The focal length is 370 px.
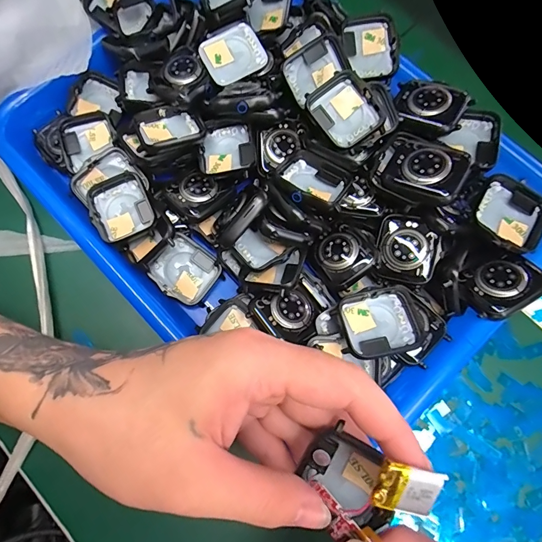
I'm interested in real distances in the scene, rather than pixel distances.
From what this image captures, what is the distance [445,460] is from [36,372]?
0.232m

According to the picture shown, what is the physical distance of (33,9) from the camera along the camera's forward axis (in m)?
0.230

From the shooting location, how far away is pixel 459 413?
0.785 ft

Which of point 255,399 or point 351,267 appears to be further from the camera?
point 351,267

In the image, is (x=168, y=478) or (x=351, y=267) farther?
(x=351, y=267)

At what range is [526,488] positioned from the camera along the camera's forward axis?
23.1 centimetres

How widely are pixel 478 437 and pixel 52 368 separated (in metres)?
0.244

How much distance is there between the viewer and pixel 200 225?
248 millimetres

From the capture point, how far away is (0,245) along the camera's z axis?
24.6 cm

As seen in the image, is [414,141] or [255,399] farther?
[414,141]

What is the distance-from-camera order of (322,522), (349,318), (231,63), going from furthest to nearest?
(231,63)
(349,318)
(322,522)

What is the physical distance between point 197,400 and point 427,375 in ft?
0.492

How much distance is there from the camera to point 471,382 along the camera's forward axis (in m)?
0.245

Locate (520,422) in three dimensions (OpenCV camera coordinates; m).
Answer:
(0.153, 0.094, 0.240)

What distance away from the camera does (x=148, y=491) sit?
0.123 meters

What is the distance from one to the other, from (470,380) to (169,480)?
7.98 inches

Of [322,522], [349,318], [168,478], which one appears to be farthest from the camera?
[349,318]

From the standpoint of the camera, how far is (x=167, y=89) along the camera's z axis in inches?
9.43

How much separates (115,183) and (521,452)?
1.005ft

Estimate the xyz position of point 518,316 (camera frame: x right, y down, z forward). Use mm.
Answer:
(162, 30, 257)

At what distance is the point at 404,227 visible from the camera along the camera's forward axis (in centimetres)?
23.4

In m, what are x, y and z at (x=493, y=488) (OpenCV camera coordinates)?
(0.132, 0.130, 0.230)

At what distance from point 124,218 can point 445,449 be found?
0.249 m
